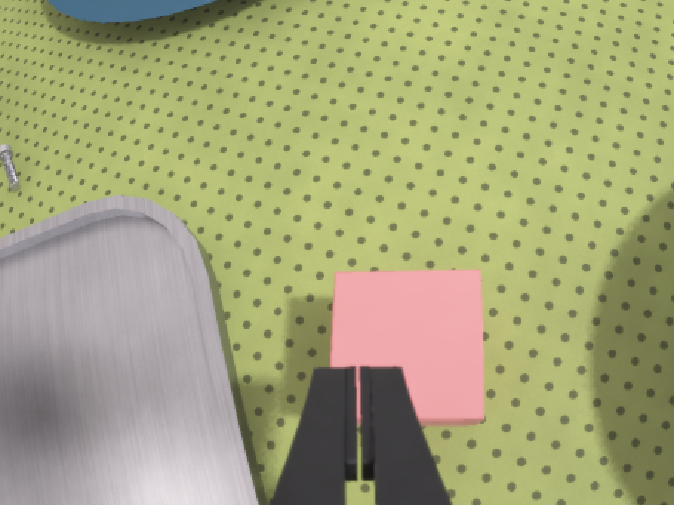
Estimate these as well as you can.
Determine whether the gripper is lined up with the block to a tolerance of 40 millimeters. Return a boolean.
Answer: true
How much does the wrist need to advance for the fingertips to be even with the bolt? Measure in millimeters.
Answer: 165 millimeters
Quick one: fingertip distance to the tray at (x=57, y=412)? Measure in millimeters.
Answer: 171 millimeters
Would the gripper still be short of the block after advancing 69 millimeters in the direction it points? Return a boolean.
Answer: false
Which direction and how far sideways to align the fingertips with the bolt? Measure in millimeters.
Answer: left 193 millimeters
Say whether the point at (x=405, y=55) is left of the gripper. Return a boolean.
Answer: false
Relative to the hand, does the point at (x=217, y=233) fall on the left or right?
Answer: left
